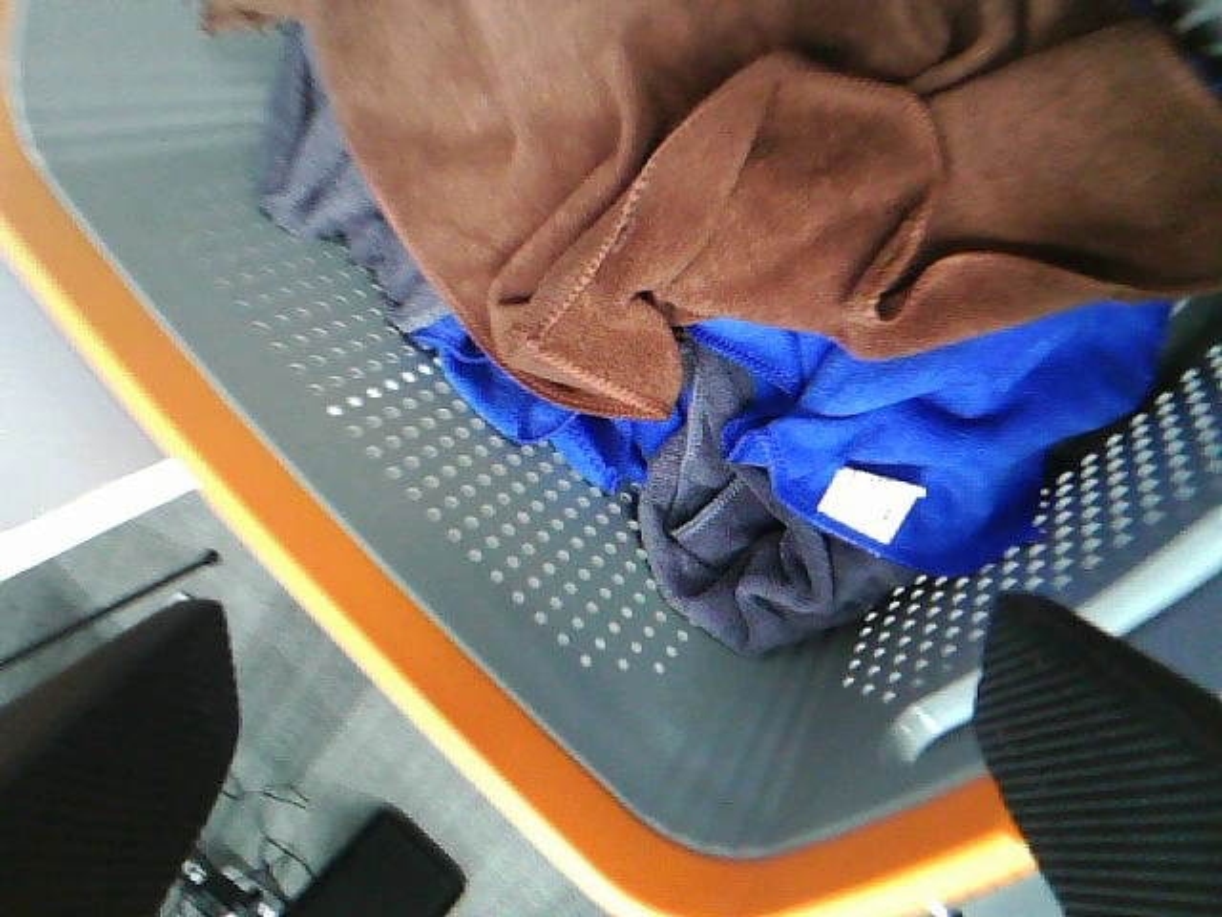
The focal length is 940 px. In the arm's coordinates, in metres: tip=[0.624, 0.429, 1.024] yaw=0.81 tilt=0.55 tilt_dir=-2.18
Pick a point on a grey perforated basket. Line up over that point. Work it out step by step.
Grey perforated basket: pixel (480, 554)
Going straight down, the gripper lands at: (943, 289)
Offset right in the picture ≈ -0.124 m
Offset up in the picture ≈ -0.102 m
Picture right, in the arm's axes = (cos(yaw), sin(yaw)) = (cos(0.81), sin(0.81)) = (0.689, 0.724)
Picture up, in the arm's axes = (-sin(yaw), cos(yaw)) = (-0.724, 0.689)
Move = offset right * picture right + offset up * picture up = -0.124 * (0.689, 0.724) + (-0.102) * (-0.724, 0.689) = (-0.012, -0.160) m
Target = tip + move = (0.624, 0.429) + (-0.012, -0.160) = (0.612, 0.269) m
Distance to move = sqrt((-0.012)^2 + (-0.160)^2) = 0.160 m
Already lined up (within 0.02 m)? 0.160 >= 0.02, so no
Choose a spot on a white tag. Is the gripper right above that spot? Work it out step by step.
White tag: pixel (869, 505)
Going straight down, the gripper lands at: (943, 289)
Offset right in the picture ≈ -0.013 m
Offset up in the picture ≈ -0.082 m
Picture right, in the arm's axes = (cos(yaw), sin(yaw)) = (cos(0.81), sin(0.81)) = (0.689, 0.724)
Picture up, in the arm's axes = (-sin(yaw), cos(yaw)) = (-0.724, 0.689)
Move = offset right * picture right + offset up * picture up = -0.013 * (0.689, 0.724) + (-0.082) * (-0.724, 0.689) = (0.050, -0.066) m
Target = tip + move = (0.624, 0.429) + (0.050, -0.066) = (0.674, 0.363) m
Distance to move = sqrt(0.050^2 + (-0.066)^2) = 0.083 m
Lined up (within 0.02 m)? 0.083 >= 0.02, so no
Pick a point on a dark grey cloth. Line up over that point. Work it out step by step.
Dark grey cloth: pixel (736, 554)
Going straight down, the gripper lands at: (943, 289)
Offset right in the picture ≈ -0.061 m
Offset up in the picture ≈ -0.123 m
Picture right, in the arm's axes = (cos(yaw), sin(yaw)) = (cos(0.81), sin(0.81)) = (0.689, 0.724)
Picture up, in the arm's axes = (-sin(yaw), cos(yaw)) = (-0.724, 0.689)
Move = offset right * picture right + offset up * picture up = -0.061 * (0.689, 0.724) + (-0.123) * (-0.724, 0.689) = (0.047, -0.129) m
Target = tip + move = (0.624, 0.429) + (0.047, -0.129) = (0.671, 0.300) m
Distance to move = sqrt(0.047^2 + (-0.129)^2) = 0.137 m
Already lined up (within 0.02 m)? 0.137 >= 0.02, so no
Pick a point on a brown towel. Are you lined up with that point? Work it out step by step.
Brown towel: pixel (764, 172)
Going straight down, the gripper lands at: (943, 289)
Offset right in the picture ≈ -0.055 m
Offset up in the picture ≈ 0.028 m
Picture right, in the arm's axes = (cos(yaw), sin(yaw)) = (cos(0.81), sin(0.81)) = (0.689, 0.724)
Picture up, in the arm's axes = (-sin(yaw), cos(yaw)) = (-0.724, 0.689)
Move = offset right * picture right + offset up * picture up = -0.055 * (0.689, 0.724) + 0.028 * (-0.724, 0.689) = (-0.058, -0.021) m
Target = tip + move = (0.624, 0.429) + (-0.058, -0.021) = (0.566, 0.408) m
Distance to move = sqrt((-0.058)^2 + (-0.021)^2) = 0.062 m
Lined up (within 0.02 m)? 0.062 >= 0.02, so no
